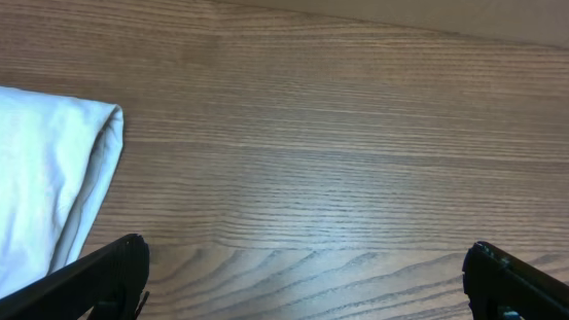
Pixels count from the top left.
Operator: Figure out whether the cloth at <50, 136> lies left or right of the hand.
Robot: Pretty sure it's left.
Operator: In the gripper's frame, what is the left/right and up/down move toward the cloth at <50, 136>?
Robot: Move 7.1 inches to the left and 1.2 inches down.
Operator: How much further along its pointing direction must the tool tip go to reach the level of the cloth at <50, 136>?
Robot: Still 5.4 inches.
